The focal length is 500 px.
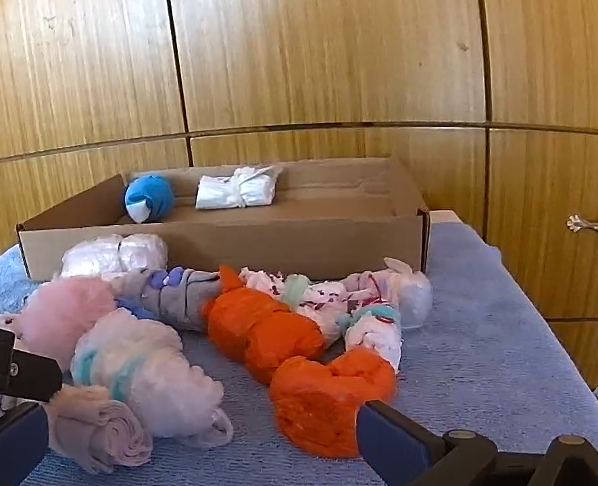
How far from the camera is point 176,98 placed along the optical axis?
1.736ft

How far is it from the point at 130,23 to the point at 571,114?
19.77 inches

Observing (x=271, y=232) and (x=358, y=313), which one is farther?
(x=271, y=232)

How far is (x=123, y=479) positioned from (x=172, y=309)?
4.38 inches

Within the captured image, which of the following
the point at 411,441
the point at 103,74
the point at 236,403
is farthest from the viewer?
the point at 103,74

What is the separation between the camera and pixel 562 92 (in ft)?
1.589

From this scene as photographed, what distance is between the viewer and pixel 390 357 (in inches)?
8.32

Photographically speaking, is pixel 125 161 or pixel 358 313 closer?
pixel 358 313

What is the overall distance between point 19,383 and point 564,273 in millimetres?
588

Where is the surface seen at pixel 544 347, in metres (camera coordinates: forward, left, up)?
(0.241, -0.134, -0.052)

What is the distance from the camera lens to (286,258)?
0.336 m

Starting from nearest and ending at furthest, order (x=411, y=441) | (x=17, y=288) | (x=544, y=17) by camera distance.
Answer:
(x=411, y=441)
(x=17, y=288)
(x=544, y=17)

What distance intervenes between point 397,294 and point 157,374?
0.444 ft

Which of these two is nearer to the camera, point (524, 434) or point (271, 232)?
point (524, 434)

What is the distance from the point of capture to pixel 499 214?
0.541 meters

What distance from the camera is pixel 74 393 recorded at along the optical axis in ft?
0.561

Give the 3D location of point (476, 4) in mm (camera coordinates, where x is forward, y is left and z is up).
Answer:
(463, -195, 250)

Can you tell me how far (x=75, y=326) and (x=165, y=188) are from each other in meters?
0.300

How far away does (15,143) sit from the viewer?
0.563 meters

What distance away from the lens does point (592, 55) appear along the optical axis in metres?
0.465

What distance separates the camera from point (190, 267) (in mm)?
343

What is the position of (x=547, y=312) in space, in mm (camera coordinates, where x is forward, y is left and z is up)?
(573, -318, -79)

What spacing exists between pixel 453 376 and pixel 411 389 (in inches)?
0.95
